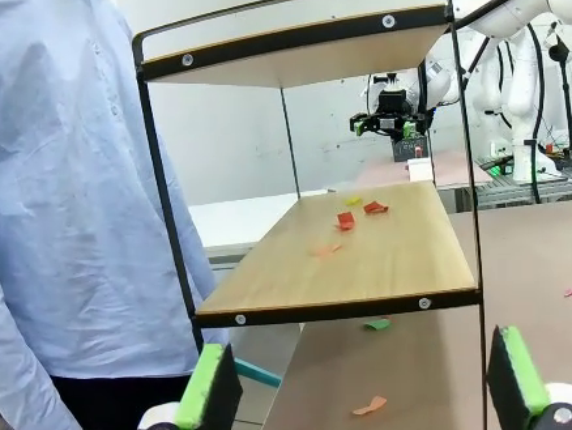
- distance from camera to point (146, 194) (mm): 556
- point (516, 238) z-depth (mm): 808
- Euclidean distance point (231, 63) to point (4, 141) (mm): 272
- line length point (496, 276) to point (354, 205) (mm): 273
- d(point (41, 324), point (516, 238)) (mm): 780
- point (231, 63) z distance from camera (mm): 308
